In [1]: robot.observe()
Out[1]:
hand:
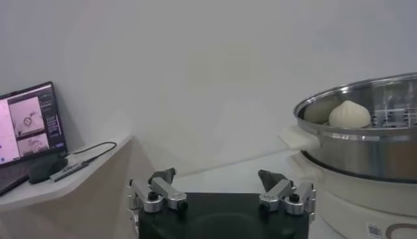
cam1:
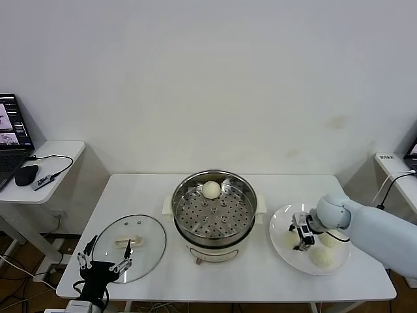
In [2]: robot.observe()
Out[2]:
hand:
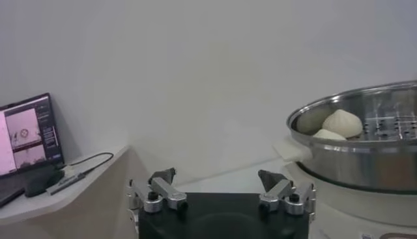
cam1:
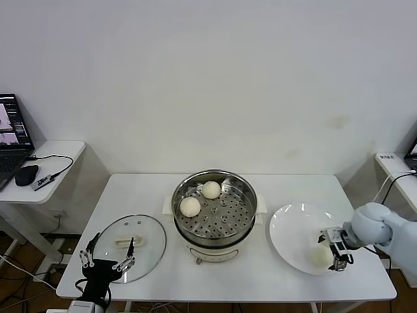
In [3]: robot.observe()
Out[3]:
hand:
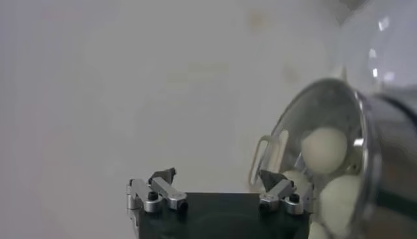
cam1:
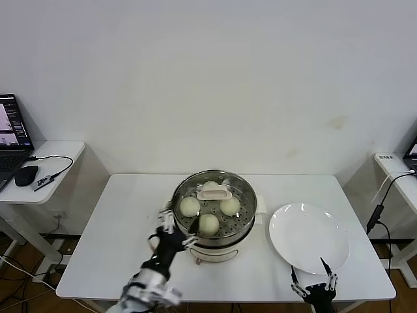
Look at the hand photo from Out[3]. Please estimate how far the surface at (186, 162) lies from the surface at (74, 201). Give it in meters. Looks like 0.34 meters.
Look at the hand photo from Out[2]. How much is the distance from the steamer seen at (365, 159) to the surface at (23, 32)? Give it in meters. Just about 1.01 meters.
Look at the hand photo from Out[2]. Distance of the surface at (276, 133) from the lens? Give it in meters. Close to 0.73 meters.
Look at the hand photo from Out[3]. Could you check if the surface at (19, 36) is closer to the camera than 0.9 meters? Yes
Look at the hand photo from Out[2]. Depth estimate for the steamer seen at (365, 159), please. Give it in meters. Its depth is about 0.28 meters.
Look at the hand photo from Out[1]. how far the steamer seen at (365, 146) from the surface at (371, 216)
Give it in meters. approx 0.12 meters
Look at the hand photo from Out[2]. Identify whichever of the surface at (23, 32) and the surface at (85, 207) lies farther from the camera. It's the surface at (85, 207).
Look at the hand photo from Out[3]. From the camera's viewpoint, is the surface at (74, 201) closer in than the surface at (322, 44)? Yes
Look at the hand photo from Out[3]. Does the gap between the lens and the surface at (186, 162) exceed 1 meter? No
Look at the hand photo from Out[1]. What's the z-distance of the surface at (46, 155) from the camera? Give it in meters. Roughly 0.73 meters from the viewpoint.
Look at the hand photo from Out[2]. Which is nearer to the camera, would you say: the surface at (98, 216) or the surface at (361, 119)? The surface at (361, 119) is closest.
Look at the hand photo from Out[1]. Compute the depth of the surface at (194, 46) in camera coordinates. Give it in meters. Somewhere near 0.69 meters.
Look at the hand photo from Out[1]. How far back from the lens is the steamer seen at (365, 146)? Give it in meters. It's 0.28 meters away.
